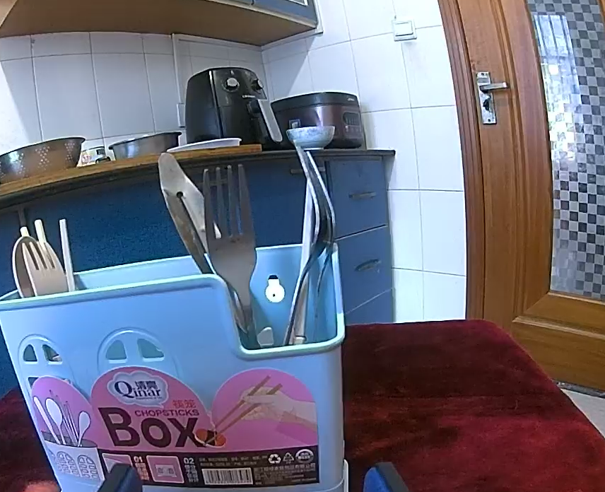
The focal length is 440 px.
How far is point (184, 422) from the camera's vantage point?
19.1cm

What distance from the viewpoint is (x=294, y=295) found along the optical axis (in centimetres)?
22.8

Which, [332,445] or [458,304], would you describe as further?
[458,304]

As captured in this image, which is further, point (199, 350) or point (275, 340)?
point (275, 340)

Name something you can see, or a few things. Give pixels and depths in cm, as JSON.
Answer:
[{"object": "box", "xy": [178, 392], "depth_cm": 18.7}, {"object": "metal fork", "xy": [232, 237], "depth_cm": 20.9}]

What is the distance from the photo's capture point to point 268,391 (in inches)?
7.48

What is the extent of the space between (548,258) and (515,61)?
658 mm

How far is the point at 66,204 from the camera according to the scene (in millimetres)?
658

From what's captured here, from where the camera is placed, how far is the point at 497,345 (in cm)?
41.5

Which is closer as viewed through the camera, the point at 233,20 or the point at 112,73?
the point at 112,73

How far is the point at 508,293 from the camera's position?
139.7 centimetres

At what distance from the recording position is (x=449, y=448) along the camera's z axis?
0.838ft

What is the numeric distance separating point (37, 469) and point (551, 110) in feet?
5.00

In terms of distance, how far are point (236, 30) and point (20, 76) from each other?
814mm

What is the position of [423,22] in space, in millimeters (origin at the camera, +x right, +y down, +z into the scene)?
(440, -829, 1379)

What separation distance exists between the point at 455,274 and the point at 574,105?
761 millimetres

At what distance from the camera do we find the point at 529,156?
1275 millimetres

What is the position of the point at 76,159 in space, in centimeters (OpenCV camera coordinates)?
(-46.7, -21.1, 83.2)
